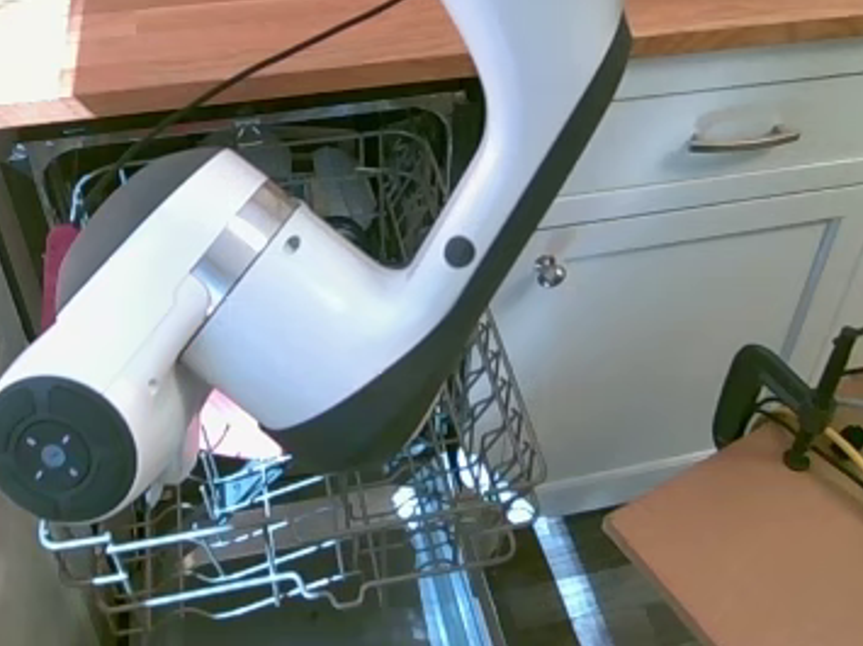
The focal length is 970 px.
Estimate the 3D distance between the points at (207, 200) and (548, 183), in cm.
15.1
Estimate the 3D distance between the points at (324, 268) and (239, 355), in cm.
5.5
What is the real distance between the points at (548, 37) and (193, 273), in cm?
18.3
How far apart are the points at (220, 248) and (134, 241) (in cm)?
3.8
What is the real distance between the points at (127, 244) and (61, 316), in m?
0.042
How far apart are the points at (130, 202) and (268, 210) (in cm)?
6.2
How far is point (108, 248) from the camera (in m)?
0.433
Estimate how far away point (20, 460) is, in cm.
40.4
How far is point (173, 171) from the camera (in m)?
0.440
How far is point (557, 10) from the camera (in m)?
0.381
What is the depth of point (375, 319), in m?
0.441
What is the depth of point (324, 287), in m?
0.441
